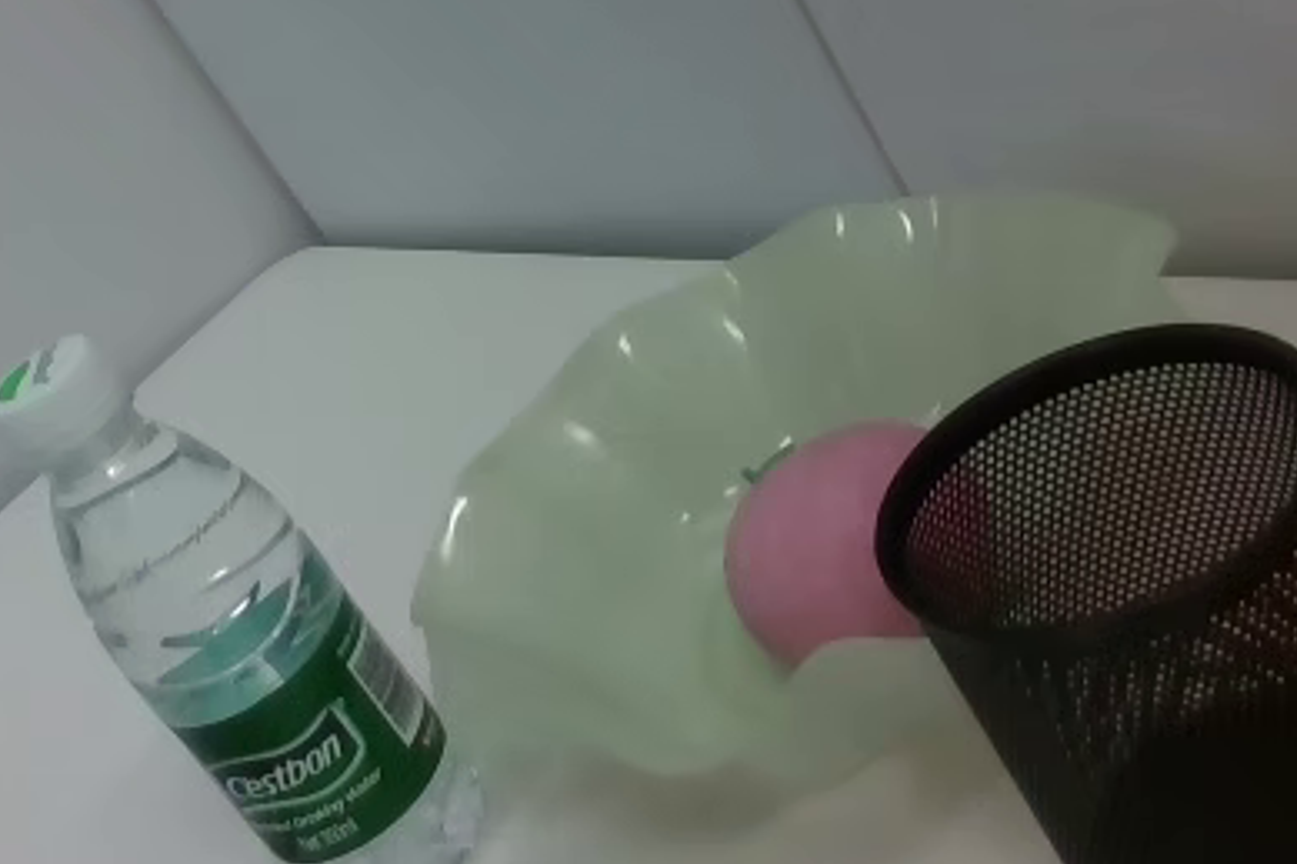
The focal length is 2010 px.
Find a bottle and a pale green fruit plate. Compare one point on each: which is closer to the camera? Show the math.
Bottle: at (221, 612), depth ~ 50.6 cm
Pale green fruit plate: at (575, 615), depth ~ 57.3 cm
Depths: 50.6 < 57.3
Closer: bottle
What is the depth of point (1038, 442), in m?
0.401
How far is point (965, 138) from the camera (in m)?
0.622
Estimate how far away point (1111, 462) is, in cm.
39.9
